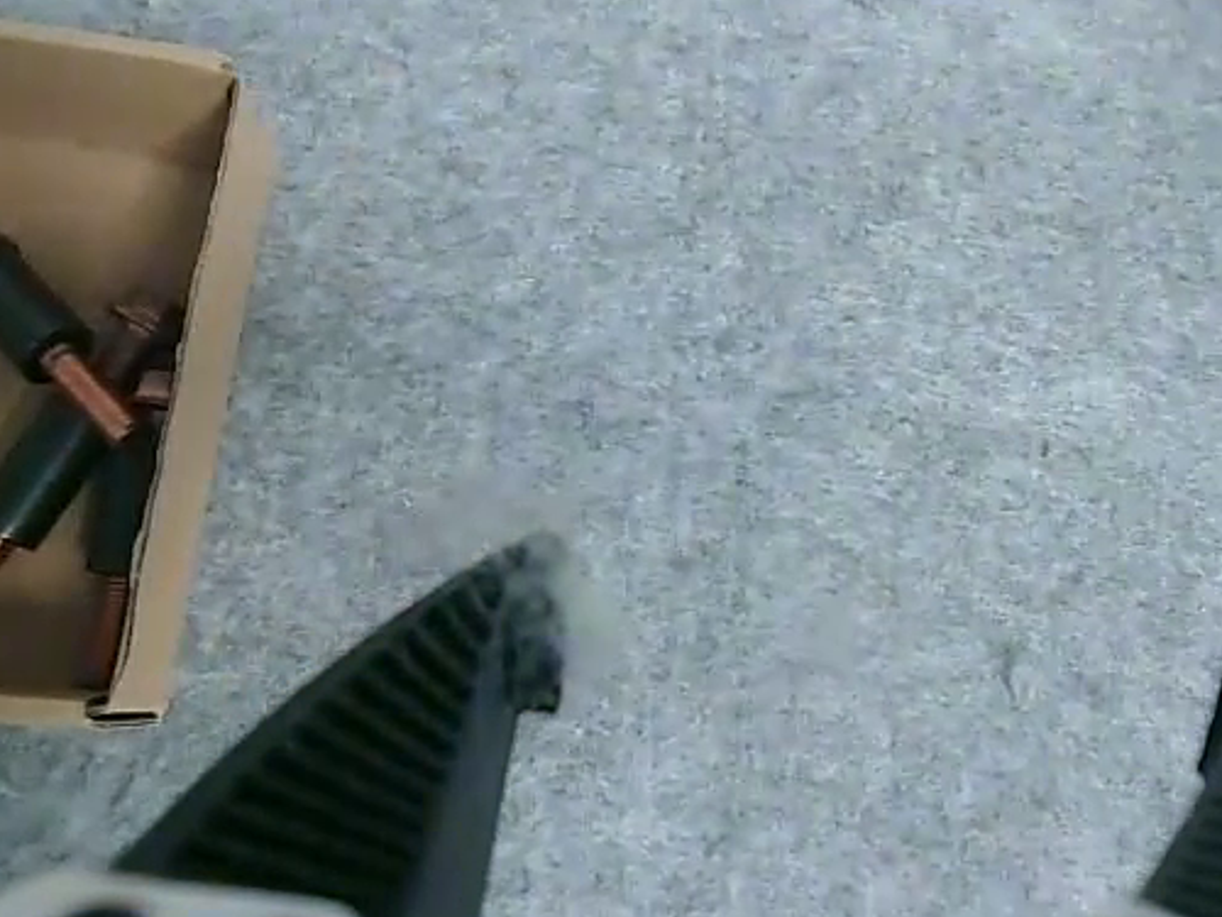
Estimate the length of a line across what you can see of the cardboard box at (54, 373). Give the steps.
Physical span ≈ 15.5 cm
Edge pixels: (54, 33), (54, 722)
Apparent span = 722 - 33 = 689 px
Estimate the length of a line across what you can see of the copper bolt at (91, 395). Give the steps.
Physical span ≈ 2.8 cm
Edge pixels: (51, 351), (127, 434)
Apparent span = √((127 - 51)² + (434 - 351)²) = 113 px
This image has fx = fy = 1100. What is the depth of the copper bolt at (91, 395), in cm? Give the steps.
Distance = focal length · physical span / apparent span = 1100 · 2.8 / 113 = 27.3 cm
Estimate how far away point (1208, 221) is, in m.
0.347
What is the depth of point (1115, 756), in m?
0.290
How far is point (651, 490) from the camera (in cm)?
29.7
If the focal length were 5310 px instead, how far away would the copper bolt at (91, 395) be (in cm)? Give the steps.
Distance = focal length · physical span / apparent span = 5310 · 2.8 / 113 = 131.6 cm
